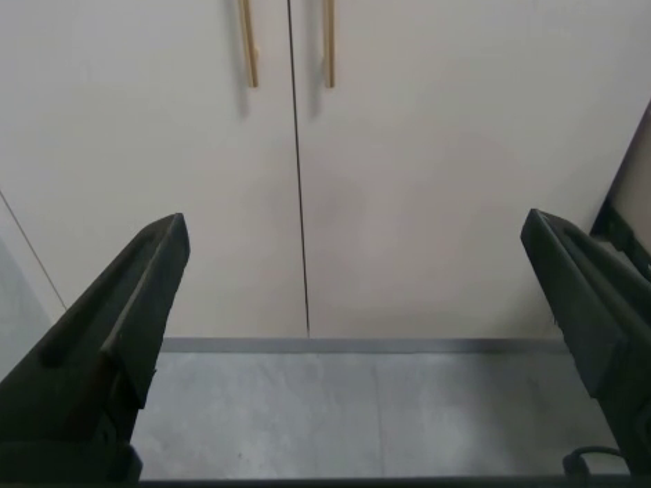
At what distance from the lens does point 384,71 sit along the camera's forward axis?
49.5cm

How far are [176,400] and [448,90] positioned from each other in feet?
2.251

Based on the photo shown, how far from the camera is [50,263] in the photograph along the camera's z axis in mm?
666

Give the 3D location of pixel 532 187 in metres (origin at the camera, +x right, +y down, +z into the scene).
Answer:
(0.272, -0.073, 0.585)

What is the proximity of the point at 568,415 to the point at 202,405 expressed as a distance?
648 mm

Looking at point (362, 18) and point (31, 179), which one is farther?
point (31, 179)

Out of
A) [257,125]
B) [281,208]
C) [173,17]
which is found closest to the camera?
[173,17]

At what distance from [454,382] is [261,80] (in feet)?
2.056

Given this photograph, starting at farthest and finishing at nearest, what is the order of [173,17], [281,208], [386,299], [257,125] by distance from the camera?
[386,299], [281,208], [257,125], [173,17]

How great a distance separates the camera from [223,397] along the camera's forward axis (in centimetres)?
81.4

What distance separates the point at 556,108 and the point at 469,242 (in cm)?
21.0

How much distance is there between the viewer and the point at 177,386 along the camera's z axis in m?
0.831

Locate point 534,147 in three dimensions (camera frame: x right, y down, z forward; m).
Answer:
(0.257, -0.119, 0.551)

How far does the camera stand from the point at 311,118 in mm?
529

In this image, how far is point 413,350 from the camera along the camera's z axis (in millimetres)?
873

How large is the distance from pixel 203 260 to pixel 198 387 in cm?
29.8

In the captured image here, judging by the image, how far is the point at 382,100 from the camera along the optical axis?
515 millimetres

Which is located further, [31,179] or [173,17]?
[31,179]

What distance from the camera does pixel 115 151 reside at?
55.4 centimetres

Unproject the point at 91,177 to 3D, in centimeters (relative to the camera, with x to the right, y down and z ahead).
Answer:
(-30.2, -8.5, 57.7)

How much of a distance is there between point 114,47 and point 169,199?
19.5 cm

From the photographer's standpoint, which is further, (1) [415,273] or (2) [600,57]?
(1) [415,273]

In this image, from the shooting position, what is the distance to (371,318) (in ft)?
2.454
